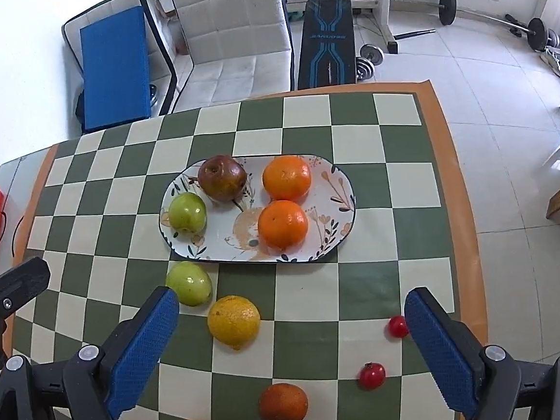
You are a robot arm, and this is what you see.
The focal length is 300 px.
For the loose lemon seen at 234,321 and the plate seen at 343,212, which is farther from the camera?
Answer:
The plate.
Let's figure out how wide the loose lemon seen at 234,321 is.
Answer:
6.1 centimetres.
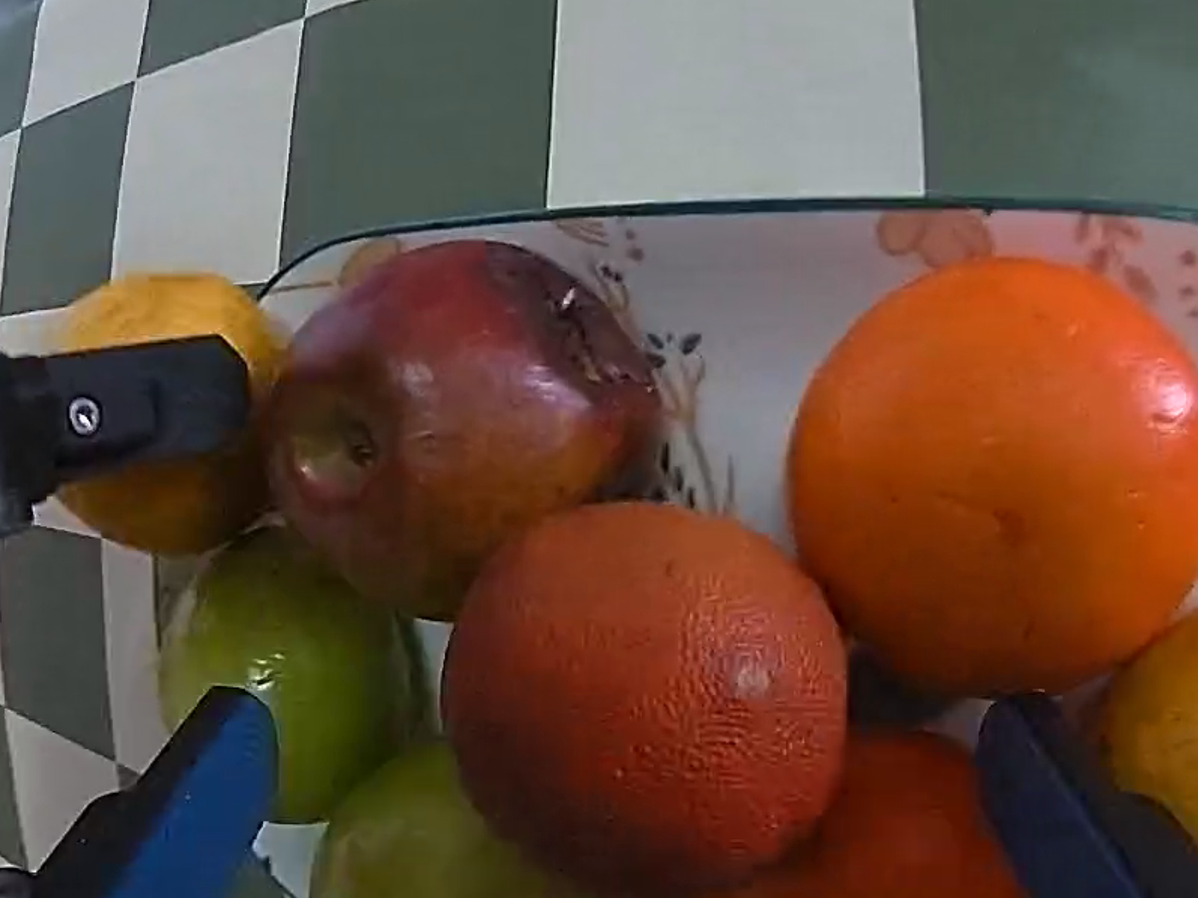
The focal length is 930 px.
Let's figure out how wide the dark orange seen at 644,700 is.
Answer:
5.0 centimetres.
